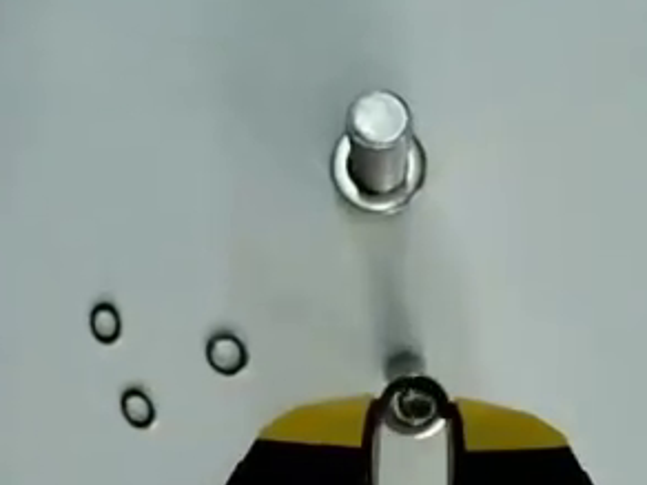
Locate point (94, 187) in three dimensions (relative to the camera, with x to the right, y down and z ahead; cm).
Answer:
(-11.1, -2.4, 20.6)

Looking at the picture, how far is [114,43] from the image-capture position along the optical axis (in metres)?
0.21

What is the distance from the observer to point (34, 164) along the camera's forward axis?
0.698 ft

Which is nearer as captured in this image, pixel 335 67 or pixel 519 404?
pixel 519 404

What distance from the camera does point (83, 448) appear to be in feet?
0.63

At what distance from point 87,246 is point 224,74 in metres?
0.10

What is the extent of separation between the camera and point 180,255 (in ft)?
0.65

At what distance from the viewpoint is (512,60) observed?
0.619 feet

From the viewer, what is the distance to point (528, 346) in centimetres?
17.5

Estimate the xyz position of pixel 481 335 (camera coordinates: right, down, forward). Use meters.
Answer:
(0.062, 0.038, 0.178)

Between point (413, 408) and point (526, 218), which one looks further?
point (526, 218)

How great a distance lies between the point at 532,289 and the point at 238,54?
0.17 meters

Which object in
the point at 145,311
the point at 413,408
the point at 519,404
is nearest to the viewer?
the point at 413,408

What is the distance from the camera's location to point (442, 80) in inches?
7.55

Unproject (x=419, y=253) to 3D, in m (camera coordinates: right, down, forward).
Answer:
(0.038, 0.005, 0.185)

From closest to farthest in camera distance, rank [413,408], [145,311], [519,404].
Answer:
[413,408]
[519,404]
[145,311]

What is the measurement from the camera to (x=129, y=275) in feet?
0.65

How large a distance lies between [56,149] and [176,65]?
3.03 inches

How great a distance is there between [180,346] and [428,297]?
0.347 ft

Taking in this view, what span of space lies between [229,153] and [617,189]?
17.1 cm

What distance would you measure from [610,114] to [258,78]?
16.3cm

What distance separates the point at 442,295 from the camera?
0.18 m
